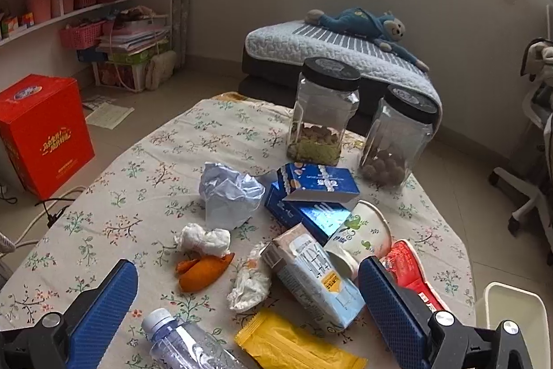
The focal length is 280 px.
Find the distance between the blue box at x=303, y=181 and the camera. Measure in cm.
Approximately 33.9 centimeters.
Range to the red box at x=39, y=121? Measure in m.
0.559 meters or so.
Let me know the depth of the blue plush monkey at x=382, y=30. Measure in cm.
The blue plush monkey at x=382, y=30 sits about 77.0 centimeters away.
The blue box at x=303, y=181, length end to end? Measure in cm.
Approximately 10.5 centimeters.
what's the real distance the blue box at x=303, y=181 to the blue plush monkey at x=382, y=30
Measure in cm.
It's about 80.3 centimeters.
